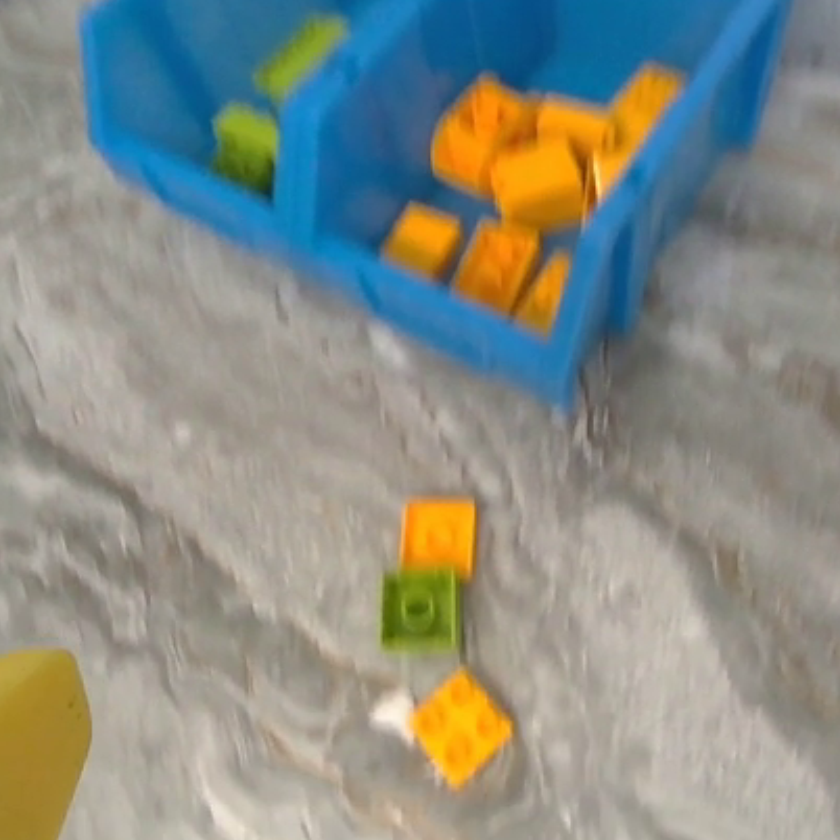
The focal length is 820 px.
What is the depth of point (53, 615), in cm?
38.0
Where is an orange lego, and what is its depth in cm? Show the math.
Pixel: (462, 730)
Endpoints: (430, 697), (487, 761)
Apparent size = sqrt((487 - 430)**2 + (761 - 697)**2) = 86 px
Real size ~ 3.3 cm
Distance from the camera = focal length * real size / apparent size = 820 * 3.3 / 86 = 31.5 cm
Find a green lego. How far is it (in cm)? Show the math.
Pixel: (421, 598)
Endpoints: (421, 571), (421, 650)
Apparent size = 650 - 571 = 79 px
Real size ~ 3.2 cm
Distance from the camera = focal length * real size / apparent size = 820 * 3.2 / 79 = 33.2 cm
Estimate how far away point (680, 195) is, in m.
0.396
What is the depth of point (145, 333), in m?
0.451
